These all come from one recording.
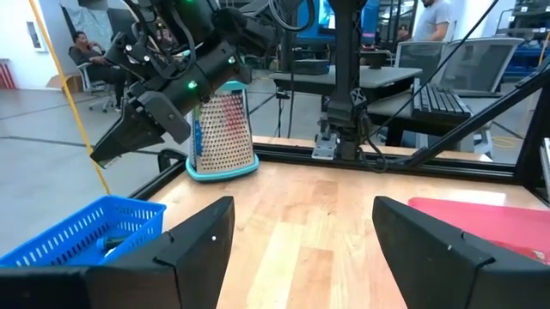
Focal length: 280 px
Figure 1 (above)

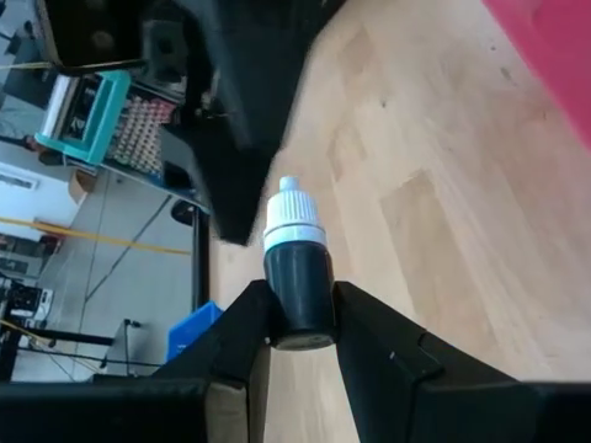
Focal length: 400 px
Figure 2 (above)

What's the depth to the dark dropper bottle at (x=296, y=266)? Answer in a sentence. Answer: From where the picture was taken, the dark dropper bottle at (x=296, y=266) is about 10.1 cm away.
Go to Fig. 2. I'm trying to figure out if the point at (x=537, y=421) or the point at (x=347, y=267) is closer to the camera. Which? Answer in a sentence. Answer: Comparing how far the point at (x=537, y=421) and the point at (x=347, y=267) are from the camera, the nearer is the point at (x=537, y=421).
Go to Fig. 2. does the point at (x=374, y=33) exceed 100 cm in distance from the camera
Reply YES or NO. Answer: NO
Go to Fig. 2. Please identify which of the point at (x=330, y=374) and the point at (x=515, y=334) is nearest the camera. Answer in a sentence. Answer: Weighing the point at (x=330, y=374) against the point at (x=515, y=334) for camera distance, the nearer is the point at (x=515, y=334).
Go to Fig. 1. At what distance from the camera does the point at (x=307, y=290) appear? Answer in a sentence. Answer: Seen from the camera, the point at (x=307, y=290) lies at a depth of 33.6 cm.
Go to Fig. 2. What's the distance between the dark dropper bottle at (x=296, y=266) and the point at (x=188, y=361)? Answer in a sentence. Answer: Going straight from the dark dropper bottle at (x=296, y=266) to the point at (x=188, y=361) covers 4.3 cm.
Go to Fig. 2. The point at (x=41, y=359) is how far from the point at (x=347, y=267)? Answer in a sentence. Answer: Measured point to point, the point at (x=347, y=267) and the point at (x=41, y=359) are 328.8 cm apart.
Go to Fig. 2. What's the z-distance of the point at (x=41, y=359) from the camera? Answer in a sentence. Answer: The distance between the lens and the point at (x=41, y=359) is 281.3 cm.
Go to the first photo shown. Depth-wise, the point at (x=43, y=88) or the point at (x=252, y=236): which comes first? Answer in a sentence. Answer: Of the point at (x=43, y=88) and the point at (x=252, y=236), the lower depth value goes to the point at (x=252, y=236).
